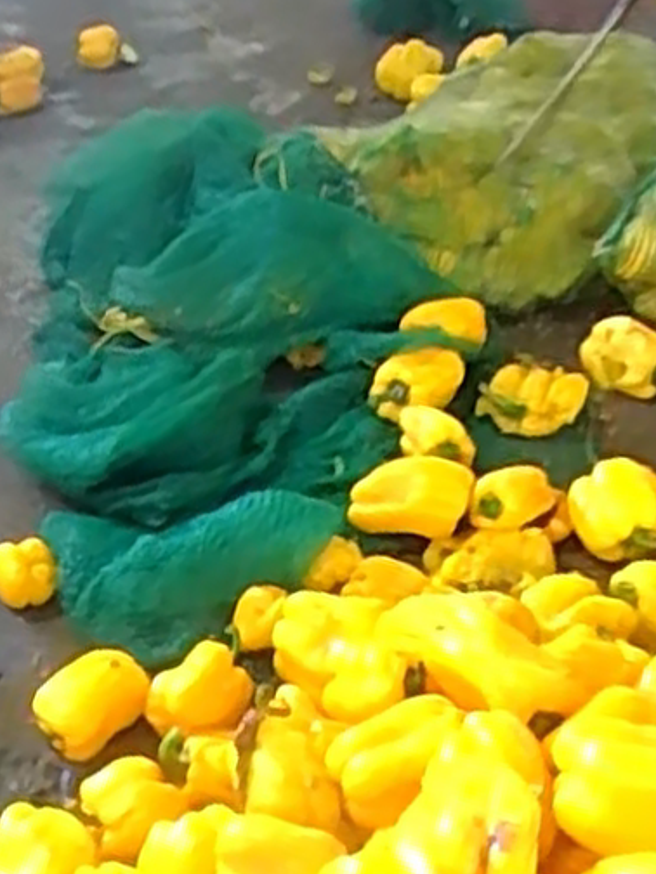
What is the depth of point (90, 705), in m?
0.960
